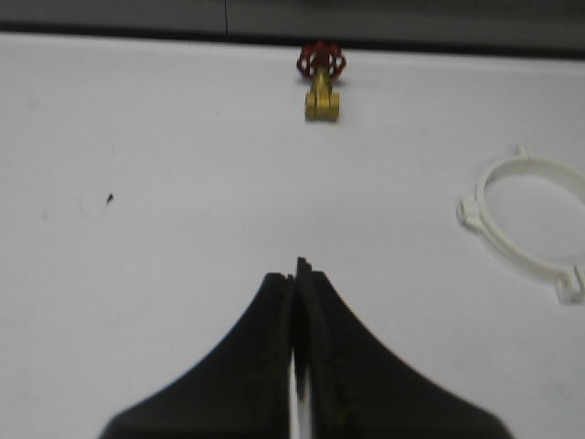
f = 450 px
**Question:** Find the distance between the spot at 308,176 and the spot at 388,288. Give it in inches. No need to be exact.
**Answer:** Approximately 5in.

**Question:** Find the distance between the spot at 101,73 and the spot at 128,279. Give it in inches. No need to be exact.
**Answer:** Approximately 10in.

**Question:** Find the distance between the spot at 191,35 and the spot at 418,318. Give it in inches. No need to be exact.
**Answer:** Approximately 16in.

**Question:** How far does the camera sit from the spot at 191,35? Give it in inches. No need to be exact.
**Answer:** 21in, roughly.

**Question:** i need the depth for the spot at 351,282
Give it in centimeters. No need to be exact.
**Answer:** Roughly 35cm from the viewpoint.

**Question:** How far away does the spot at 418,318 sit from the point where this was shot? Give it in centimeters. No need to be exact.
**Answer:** Its depth is about 34cm.

